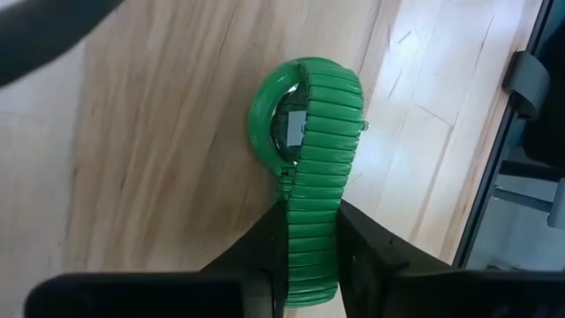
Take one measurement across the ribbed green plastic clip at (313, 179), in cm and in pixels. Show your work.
Actual size ≈ 7.8 cm
Endpoints: (298, 58), (329, 301)
Size in the image = √((329 − 298)² + (301 − 58)²) = 245 px
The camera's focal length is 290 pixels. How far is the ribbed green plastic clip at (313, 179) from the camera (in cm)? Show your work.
Depth = focal length × actual size / size in the image = 290 × 7.8 / 245 = 9.2 cm
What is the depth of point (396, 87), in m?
0.137
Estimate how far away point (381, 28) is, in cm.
12.4
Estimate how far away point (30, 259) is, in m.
0.078
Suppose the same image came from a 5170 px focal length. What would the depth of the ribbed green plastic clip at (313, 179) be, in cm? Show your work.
Depth = focal length × actual size / size in the image = 5170 × 7.8 / 245 = 164.6 cm
